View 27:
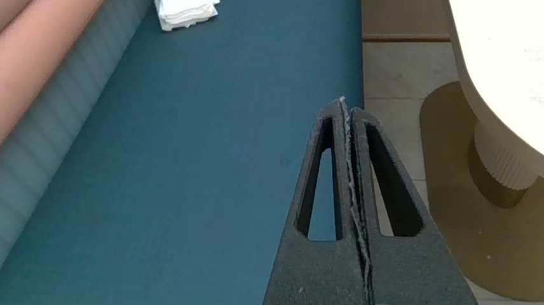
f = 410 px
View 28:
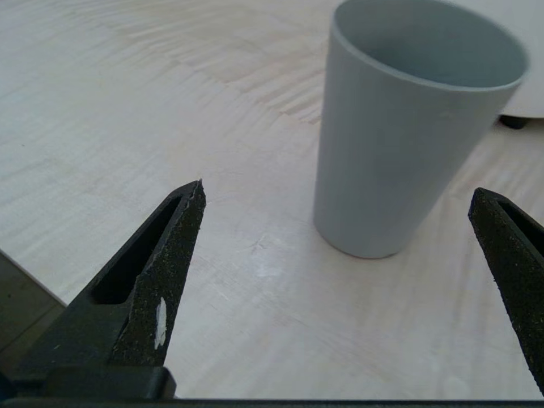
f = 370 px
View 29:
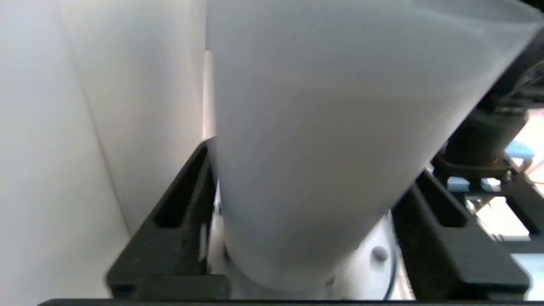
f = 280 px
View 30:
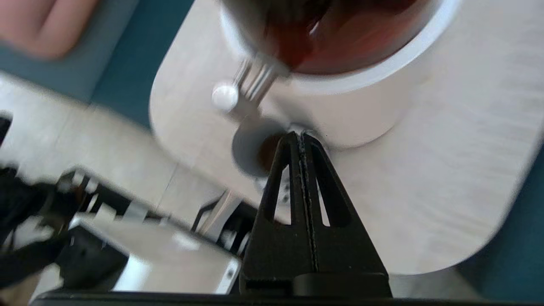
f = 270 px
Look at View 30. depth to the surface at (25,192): 54.8cm
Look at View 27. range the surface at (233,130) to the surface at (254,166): 9.6cm
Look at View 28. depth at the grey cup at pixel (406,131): 13.4cm
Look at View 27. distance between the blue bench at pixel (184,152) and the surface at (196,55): 27.1cm
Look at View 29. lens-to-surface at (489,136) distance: 32.3cm
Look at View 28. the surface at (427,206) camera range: 17.6cm
